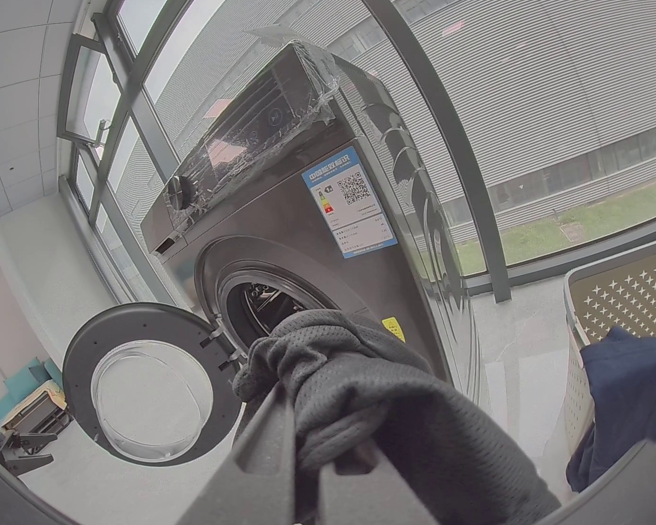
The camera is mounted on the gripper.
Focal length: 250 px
The spot at <472, 145> is at a depth of 0.786 metres.
The spot at <330, 266> is at a depth of 0.305 metres.
The spot at <168, 268> is at a depth of 0.534 metres.
The spot at <177, 363> is at a depth of 0.471 metres.
The spot at <164, 428> is at a depth of 0.451 metres.
